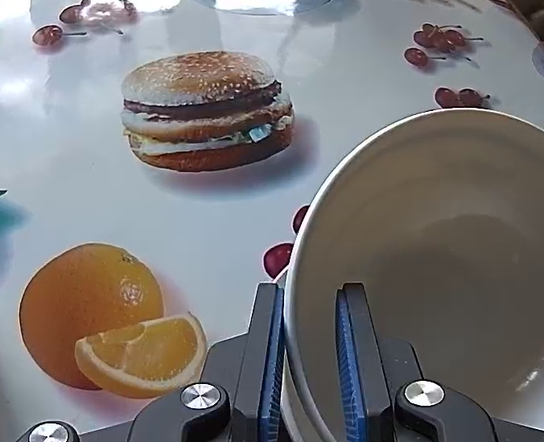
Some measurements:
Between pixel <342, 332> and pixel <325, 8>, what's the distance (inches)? Roughly 11.0 inches.
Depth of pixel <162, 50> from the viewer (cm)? Roughly 27.4 centimetres.
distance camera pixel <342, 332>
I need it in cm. Roughly 10.2 centimetres.
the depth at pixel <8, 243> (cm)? Roughly 20.4 centimetres.
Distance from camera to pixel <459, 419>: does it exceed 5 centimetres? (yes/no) Yes.
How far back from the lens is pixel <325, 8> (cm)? Roughly 32.3 centimetres.
